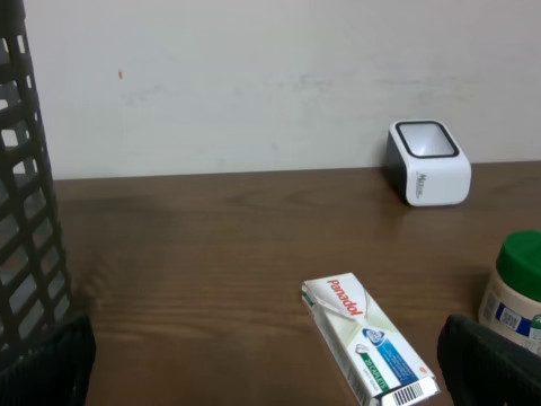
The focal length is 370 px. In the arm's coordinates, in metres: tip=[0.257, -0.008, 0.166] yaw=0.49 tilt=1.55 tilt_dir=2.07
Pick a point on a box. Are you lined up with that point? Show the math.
Box: pixel (366, 337)
Where the gripper would land if lowered straight down: below the picture
Error right in the picture ≈ 0.076 m
Error up in the picture ≈ 0.132 m
Picture right, in the arm's axes = (cos(yaw), sin(yaw)) = (cos(0.49), sin(0.49)) = (0.882, 0.471)
Picture up, in the arm's axes = (-sin(yaw), cos(yaw)) = (-0.471, 0.882)
Move = error right * picture right + error up * picture up = 0.076 * (0.882, 0.471) + 0.132 * (-0.471, 0.882) = (0.005, 0.152) m
Target = tip + move = (0.257, -0.008) + (0.005, 0.152) = (0.262, 0.144) m
Distance to move = sqrt(0.005^2 + 0.152^2) = 0.152 m
Lined up (within 0.02 m)? 0.152 >= 0.02, so no
